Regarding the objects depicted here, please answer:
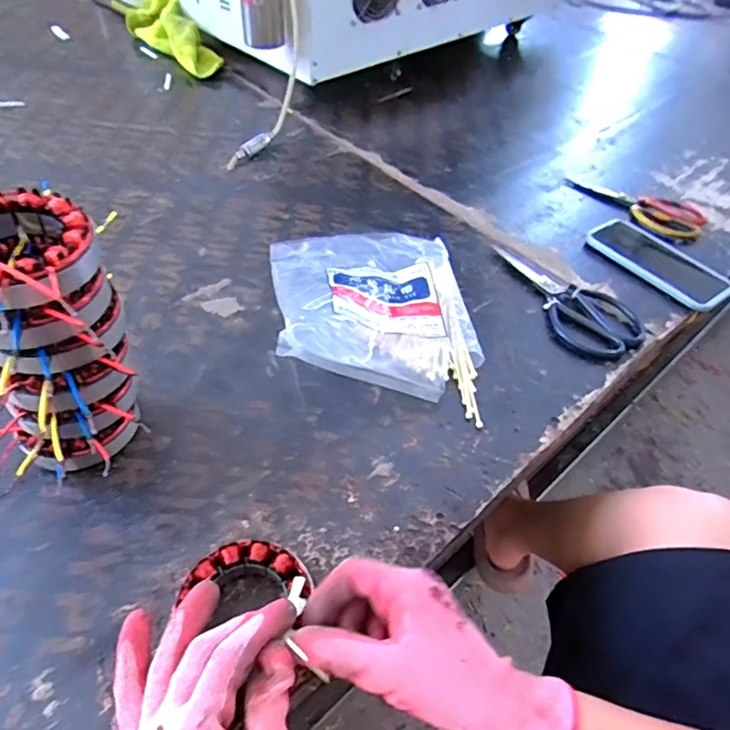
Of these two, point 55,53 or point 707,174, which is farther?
point 55,53

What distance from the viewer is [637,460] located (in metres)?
1.105

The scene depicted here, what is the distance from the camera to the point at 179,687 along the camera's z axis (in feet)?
0.905

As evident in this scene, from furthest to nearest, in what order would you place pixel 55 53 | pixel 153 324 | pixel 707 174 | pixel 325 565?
1. pixel 55 53
2. pixel 707 174
3. pixel 153 324
4. pixel 325 565

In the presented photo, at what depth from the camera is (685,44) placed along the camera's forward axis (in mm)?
1267

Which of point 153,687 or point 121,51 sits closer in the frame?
point 153,687

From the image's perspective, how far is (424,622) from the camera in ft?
0.960

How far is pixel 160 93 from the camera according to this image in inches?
34.59

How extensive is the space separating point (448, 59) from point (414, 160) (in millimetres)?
482

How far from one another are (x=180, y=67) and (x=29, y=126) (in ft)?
0.956

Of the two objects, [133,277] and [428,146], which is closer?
[133,277]

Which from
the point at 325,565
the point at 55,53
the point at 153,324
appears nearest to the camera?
the point at 325,565

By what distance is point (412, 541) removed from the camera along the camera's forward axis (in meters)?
0.398

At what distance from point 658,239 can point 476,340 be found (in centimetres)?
33.9

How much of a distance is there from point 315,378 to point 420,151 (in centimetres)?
49.6

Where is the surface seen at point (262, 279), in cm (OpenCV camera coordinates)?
(-11.5, -9.6, 59.1)

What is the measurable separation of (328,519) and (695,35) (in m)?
1.527

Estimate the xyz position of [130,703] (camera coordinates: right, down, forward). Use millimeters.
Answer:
(-128, 184, 287)

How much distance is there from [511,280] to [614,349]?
0.141 metres

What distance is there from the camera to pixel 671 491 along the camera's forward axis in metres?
0.449

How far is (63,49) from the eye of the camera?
0.953 metres

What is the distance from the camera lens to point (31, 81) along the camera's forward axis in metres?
0.854

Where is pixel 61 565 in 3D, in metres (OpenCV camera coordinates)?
(-0.209, 0.138, 0.364)
